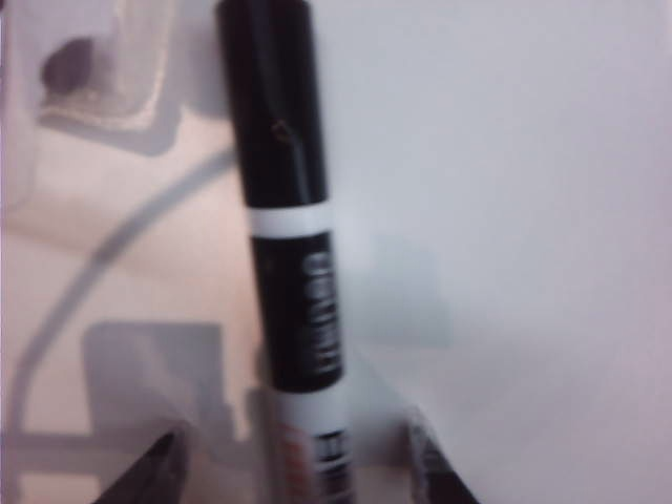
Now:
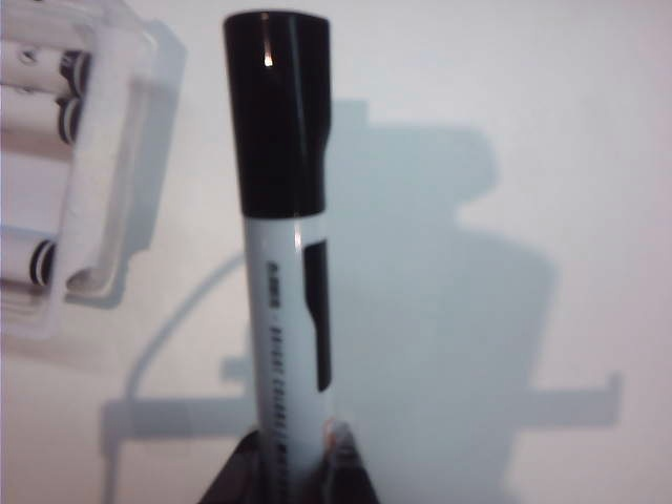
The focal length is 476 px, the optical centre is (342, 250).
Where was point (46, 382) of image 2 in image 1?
[50, 275]
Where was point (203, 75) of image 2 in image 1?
out of view
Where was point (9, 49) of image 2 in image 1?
out of view
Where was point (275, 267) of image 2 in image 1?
moved
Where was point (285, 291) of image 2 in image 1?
moved
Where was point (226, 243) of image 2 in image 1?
[380, 35]
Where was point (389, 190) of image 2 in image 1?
out of view
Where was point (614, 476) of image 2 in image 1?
out of view
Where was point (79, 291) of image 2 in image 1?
[94, 116]
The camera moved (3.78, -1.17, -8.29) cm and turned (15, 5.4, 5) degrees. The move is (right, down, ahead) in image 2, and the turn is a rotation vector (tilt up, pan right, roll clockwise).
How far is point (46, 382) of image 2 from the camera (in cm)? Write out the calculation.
Same point in image 1: (50, 275)
Lens distortion: small
Corrected for the turn = (50, 275) rotated by (-15, -5.4, -5) degrees = (-27, 443)
Shift in x = -27 - 46 = -73 px
Pixels from centre = -27 - 342 = -369 px
Depth = (focal length * move right - pixels from centre * move ahead) / shift = (476 * 3.78 - (-369) * (-8.29)) / (-73) = (1799.28 - 3059.01) / (-73) = -1259.73 / (-73) = 17.3 cm
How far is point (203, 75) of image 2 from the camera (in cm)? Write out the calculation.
Same point in image 1: out of view, so can't triangulate
Depth by eye ~ 17.0 cm
